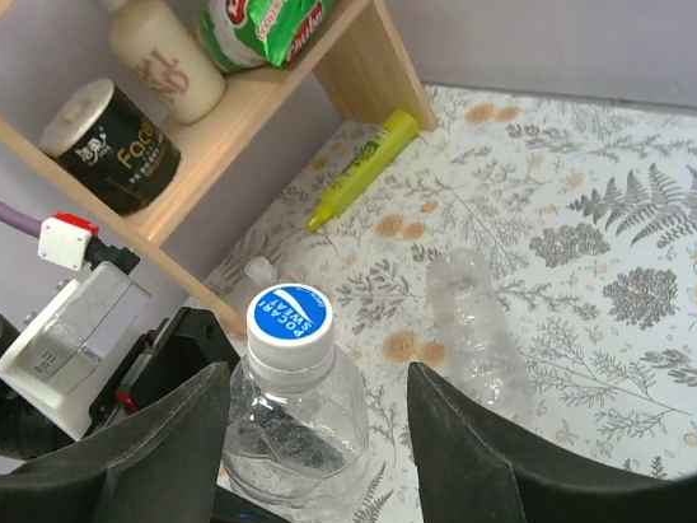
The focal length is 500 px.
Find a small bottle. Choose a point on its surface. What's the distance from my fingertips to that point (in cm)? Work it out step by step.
Where the fingertips would meet: at (317, 375), depth ≈ 14.9 cm
Small bottle: at (150, 41), depth ≈ 52.0 cm
Ahead = object depth - fingertip depth = 52.0 - 14.9 = 37.1 cm
Right of the fingertips ≈ -17.9 cm
Down from the fingertips ≈ -30.2 cm
Distance = √(ahead² + right² + down²) = √(37.1² + (-17.9)² + (-30.2)²) = 51.1 cm
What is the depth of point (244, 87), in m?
0.574
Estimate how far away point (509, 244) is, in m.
0.536
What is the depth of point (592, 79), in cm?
57.9
